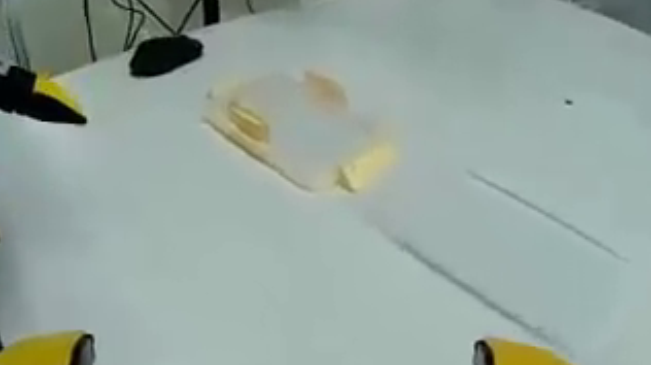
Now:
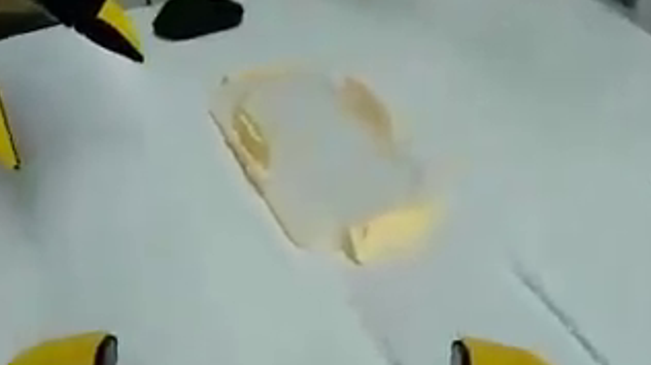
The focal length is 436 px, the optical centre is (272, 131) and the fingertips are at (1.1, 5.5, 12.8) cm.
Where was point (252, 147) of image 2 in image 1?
[252, 131]
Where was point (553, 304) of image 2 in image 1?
[507, 189]
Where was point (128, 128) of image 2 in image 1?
[128, 153]
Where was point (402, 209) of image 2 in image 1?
[374, 149]
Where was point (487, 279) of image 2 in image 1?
[452, 184]
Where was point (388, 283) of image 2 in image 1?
[381, 199]
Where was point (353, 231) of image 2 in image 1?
[346, 170]
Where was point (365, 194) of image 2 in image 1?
[343, 148]
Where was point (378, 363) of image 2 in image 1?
[391, 249]
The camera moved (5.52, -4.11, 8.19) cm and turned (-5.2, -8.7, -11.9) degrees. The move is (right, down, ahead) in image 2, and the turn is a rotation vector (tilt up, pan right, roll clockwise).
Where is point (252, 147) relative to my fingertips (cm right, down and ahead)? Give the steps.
Match in image 1: (252, 131)
Lens distortion: small
Corrected for the turn = (252, 131) rotated by (5.2, 8.7, 11.9) degrees = (323, 94)
Disparity in x = 323 - 252 = 71 px
Pixels from centre = 323 - 272 = 51 px
Depth = (focal length · move right - pixels from centre · move ahead) / disparity = (436 · 5.52 - 51 · 8.19) / 71 = (2406.72 - 417.69) / 71 = 1989.03 / 71 = 28.0 cm
Right of the camera = (x - centre x) · depth / focal length = (252 - 272) · 28.0 / 436 = -1.3 cm
Down from the camera = (y - centre y) · depth / focal length = (147 - 131) · 28.0 / 436 = 1.0 cm
Offset = (right, down, depth) - fingertips = (-1.3, 1.0, 28.0) - (1.1, 5.5, 12.8) = (-2.4, -4.5, 15.2) cm
Between the fingers? no
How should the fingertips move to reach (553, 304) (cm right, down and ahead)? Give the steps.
Match in image 1: (507, 189)
Lens distortion: too large to triangulate
Estimated depth ≈ 20.7 cm
Right of the camera ≈ 16.9 cm
Down from the camera ≈ 10.4 cm
Offset = (right, down, depth) - fingertips = (16.9, 10.4, 20.7) - (1.1, 5.5, 12.8) = (15.8, 4.9, 7.9) cm
Between the fingers? no
